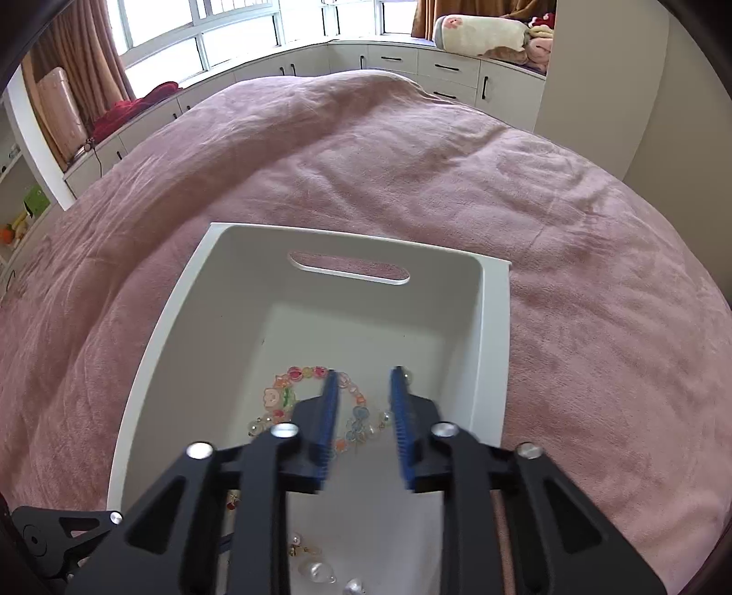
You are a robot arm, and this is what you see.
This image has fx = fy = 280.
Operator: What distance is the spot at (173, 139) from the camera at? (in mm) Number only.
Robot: 533
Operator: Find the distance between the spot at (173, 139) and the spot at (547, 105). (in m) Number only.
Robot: 1.184
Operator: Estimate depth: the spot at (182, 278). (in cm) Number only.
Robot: 14.4
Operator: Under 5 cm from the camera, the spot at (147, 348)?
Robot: No
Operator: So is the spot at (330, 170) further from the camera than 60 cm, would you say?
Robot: No
